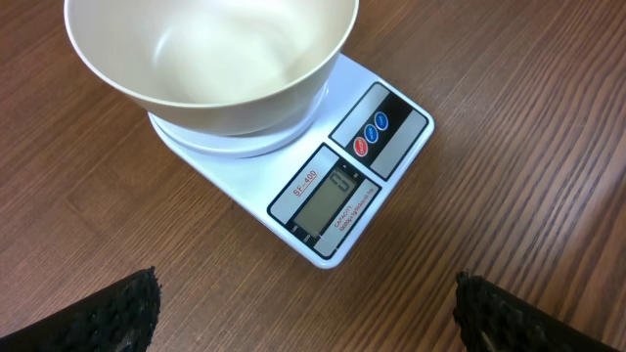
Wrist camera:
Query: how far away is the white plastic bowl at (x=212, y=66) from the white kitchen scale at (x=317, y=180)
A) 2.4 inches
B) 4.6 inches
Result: B) 4.6 inches
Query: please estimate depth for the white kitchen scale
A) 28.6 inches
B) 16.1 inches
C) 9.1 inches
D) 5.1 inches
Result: C) 9.1 inches
